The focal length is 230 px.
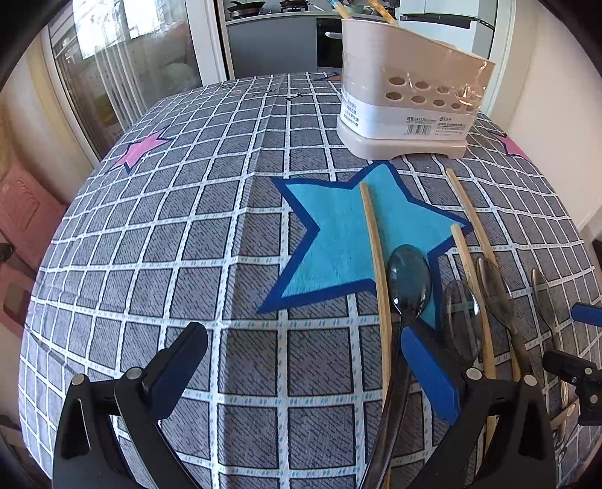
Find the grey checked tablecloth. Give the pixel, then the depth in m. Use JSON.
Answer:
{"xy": [188, 244], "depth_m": 0.154}

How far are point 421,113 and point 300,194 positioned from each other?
135mm

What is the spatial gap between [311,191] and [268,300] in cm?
9.2

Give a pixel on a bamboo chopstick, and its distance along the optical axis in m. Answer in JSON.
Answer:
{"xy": [373, 244], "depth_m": 0.146}

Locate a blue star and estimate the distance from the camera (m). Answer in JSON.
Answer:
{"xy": [339, 240], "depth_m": 0.152}

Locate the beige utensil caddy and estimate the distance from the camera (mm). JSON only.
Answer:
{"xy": [410, 101], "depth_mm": 149}

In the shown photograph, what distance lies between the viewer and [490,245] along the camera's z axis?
0.141 meters

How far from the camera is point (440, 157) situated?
0.205 meters

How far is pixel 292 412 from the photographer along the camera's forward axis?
0.099 metres

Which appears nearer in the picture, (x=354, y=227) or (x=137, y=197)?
(x=354, y=227)

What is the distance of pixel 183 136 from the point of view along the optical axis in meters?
0.252

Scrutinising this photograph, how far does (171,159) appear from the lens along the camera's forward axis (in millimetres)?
221

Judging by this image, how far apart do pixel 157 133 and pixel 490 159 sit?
48.8 centimetres

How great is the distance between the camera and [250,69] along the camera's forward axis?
1.393 meters

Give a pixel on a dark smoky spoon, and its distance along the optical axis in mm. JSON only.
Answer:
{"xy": [408, 278], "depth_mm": 129}

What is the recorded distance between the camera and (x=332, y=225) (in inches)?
6.23

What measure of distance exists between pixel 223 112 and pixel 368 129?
9.05 inches

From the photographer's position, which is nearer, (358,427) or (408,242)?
(358,427)

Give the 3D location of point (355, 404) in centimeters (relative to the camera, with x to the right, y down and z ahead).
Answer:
(2.6, 7.5, 10.0)

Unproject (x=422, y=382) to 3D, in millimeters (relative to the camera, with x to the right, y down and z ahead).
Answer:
(49, 51, 76)

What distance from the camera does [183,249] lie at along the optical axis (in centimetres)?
15.3

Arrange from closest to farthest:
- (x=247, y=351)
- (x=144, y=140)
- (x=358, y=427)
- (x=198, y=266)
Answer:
(x=358, y=427) → (x=247, y=351) → (x=198, y=266) → (x=144, y=140)
